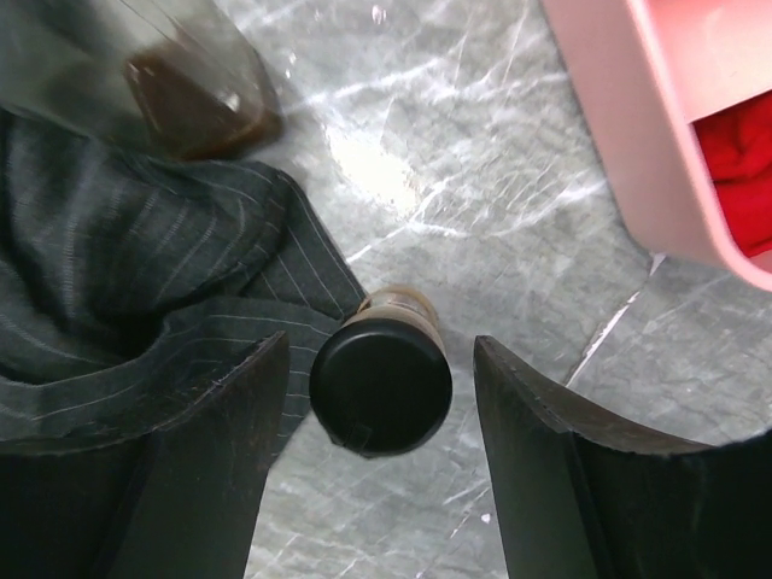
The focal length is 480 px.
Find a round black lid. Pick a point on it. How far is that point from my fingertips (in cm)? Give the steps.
Where the fingertips would meet: at (378, 345), depth ≈ 14.9 cm
Round black lid: at (381, 385), depth ≈ 13.0 cm
Ahead = object depth − fingertip depth = 13.0 − 14.9 = -1.9 cm
Right of the fingertips ≈ 0.2 cm
Down from the fingertips ≈ 0.8 cm
Distance = √(ahead² + right² + down²) = √((-1.9)² + 0.2² + 0.8²) = 2.1 cm
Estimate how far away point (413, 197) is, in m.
0.23
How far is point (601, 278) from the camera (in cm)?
23.0
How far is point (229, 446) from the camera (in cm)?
9.8
